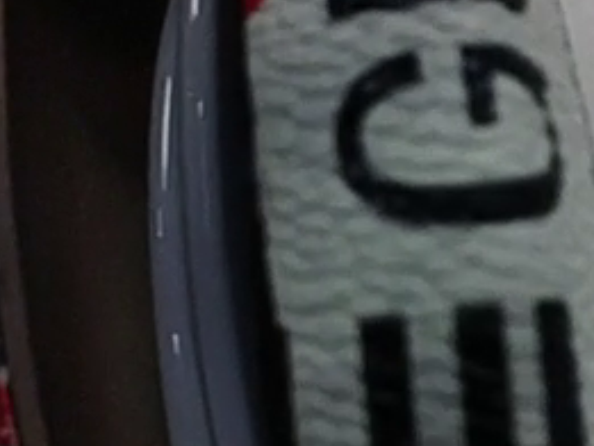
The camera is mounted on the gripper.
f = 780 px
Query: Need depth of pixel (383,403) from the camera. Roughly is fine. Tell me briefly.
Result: Depth: 37 mm.
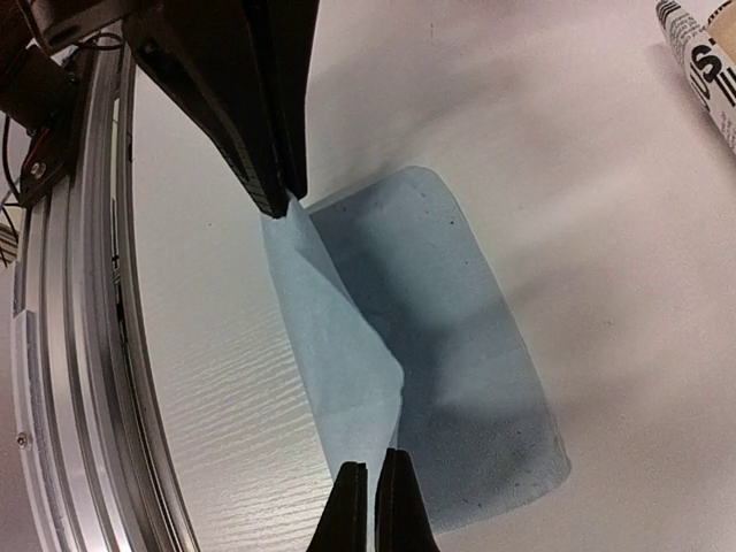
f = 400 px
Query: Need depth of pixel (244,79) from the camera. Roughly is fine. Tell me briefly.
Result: Depth: 90 mm.
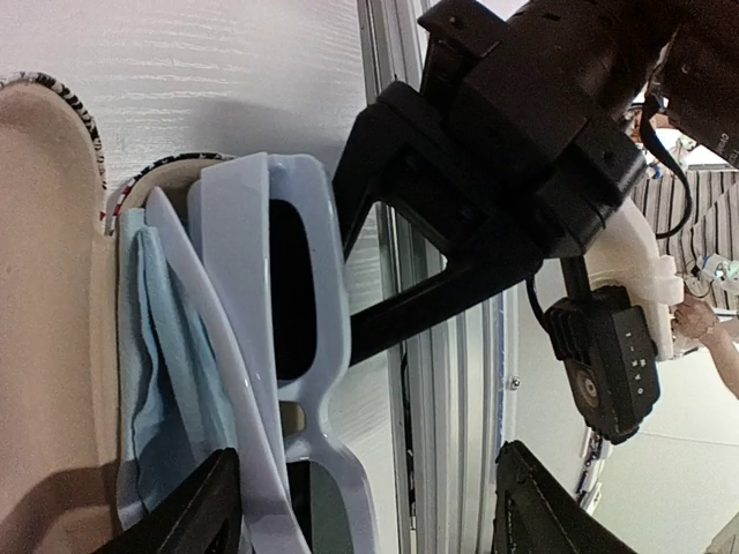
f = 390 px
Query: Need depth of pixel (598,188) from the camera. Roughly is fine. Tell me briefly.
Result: Depth: 79 mm.
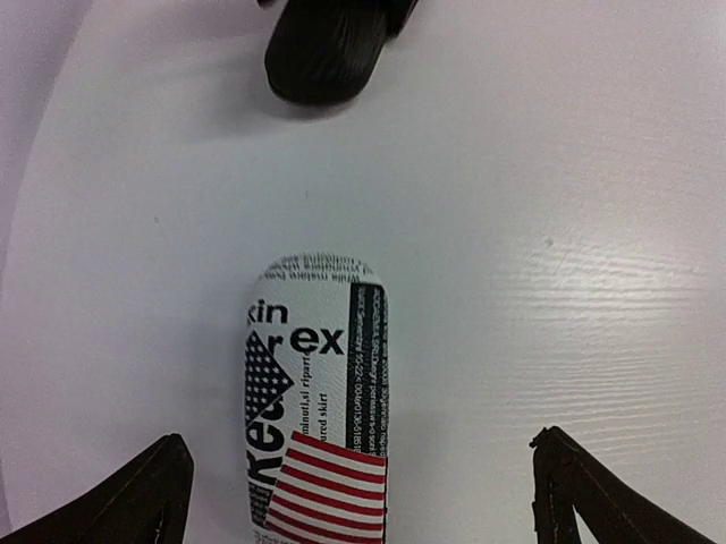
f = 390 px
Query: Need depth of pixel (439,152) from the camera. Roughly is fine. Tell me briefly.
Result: Depth: 191 mm.
